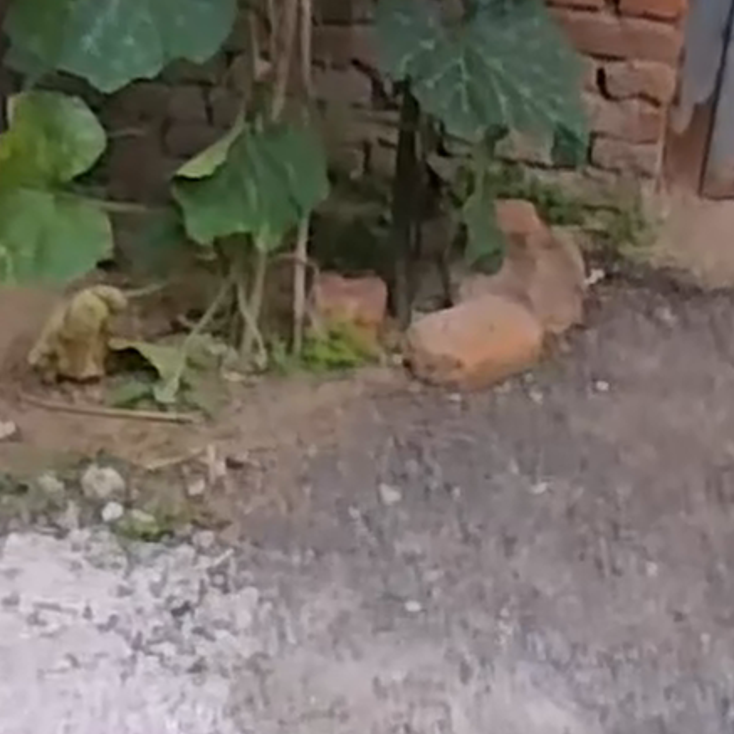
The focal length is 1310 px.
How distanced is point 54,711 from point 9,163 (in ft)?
2.193

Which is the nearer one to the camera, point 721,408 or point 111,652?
point 111,652

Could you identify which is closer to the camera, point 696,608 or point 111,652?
point 111,652

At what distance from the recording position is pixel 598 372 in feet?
6.425

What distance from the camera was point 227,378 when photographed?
183.2 centimetres

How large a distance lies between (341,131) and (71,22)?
2.642 feet

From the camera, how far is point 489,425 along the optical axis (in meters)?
1.777

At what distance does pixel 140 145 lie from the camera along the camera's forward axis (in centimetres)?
233.9

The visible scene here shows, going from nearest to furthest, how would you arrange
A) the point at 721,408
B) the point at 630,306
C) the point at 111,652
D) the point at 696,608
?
1. the point at 111,652
2. the point at 696,608
3. the point at 721,408
4. the point at 630,306

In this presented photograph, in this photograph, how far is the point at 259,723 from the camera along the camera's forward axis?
127.0cm

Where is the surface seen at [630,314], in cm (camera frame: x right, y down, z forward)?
(42.5, -8.4, 210.0)

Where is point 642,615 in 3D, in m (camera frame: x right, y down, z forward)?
(0.312, 0.282, 1.459)

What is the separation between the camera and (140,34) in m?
1.651

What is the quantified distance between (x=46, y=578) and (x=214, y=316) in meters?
0.576

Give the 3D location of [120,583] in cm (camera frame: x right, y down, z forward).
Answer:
(-26.9, 23.7, 144.7)

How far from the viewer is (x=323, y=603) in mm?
1431

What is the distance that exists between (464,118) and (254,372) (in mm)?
454

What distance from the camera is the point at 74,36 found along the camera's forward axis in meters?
1.654

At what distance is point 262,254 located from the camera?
1842 millimetres

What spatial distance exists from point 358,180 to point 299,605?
1161 millimetres

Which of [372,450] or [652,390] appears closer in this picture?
[372,450]

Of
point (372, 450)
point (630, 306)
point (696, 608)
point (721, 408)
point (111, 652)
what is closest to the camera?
point (111, 652)

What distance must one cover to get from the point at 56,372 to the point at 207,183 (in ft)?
1.041
